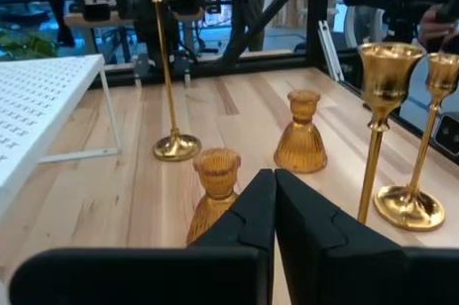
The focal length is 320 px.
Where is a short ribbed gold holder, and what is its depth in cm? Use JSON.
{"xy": [299, 152], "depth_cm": 43.0}
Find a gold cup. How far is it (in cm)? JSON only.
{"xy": [409, 209], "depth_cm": 34.4}
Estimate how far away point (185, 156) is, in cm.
47.3
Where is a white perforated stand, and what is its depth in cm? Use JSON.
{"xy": [2, 103], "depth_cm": 28.1}
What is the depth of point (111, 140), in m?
0.533
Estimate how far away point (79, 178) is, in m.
0.438
